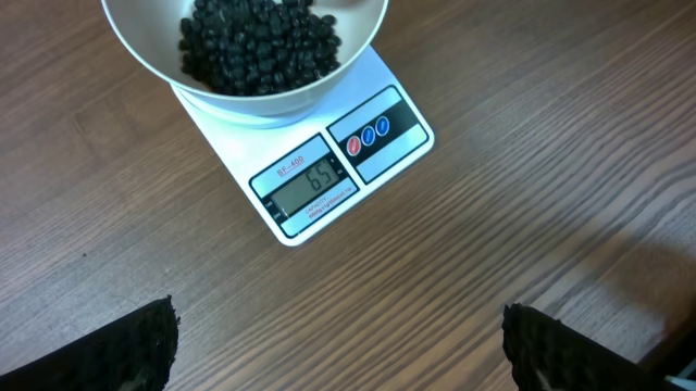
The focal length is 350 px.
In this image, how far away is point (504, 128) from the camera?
1.031 feet

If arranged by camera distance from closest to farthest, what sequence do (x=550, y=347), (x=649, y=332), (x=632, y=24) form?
1. (x=550, y=347)
2. (x=649, y=332)
3. (x=632, y=24)

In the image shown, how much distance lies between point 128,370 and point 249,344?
20.6 cm

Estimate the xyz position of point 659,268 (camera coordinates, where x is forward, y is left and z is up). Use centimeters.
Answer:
(30.7, -27.3, -6.4)

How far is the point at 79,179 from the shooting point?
275mm

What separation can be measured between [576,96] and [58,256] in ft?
1.507

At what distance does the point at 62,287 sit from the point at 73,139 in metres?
0.115

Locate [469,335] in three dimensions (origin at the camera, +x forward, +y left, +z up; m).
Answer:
(0.284, -0.097, -0.112)

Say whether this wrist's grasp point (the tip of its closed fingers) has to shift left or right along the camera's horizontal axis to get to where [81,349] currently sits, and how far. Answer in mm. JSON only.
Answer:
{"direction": "left", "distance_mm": 49}

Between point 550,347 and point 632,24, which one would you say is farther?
point 632,24

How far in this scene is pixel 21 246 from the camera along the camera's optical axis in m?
0.264

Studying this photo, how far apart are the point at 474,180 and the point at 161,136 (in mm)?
264

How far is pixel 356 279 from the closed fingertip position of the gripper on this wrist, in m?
0.190

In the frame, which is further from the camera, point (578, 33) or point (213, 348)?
point (578, 33)

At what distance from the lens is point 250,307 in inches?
10.71

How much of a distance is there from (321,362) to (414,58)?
10.60 inches

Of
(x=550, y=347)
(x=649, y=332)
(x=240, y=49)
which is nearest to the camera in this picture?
(x=550, y=347)

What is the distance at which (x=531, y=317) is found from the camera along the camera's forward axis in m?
0.088

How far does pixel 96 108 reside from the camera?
11.23 inches

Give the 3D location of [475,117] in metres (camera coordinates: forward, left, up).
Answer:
(0.313, -0.113, 0.070)

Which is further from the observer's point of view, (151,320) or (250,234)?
(250,234)

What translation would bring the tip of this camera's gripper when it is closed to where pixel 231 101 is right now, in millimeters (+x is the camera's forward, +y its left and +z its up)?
(98, 64, 86)

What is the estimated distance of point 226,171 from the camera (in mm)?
287

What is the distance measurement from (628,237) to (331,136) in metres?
0.276

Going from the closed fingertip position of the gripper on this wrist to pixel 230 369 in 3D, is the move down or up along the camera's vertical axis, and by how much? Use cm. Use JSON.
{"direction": "down", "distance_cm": 9.7}

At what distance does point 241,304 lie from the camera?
10.70 inches

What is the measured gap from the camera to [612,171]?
1.041 feet
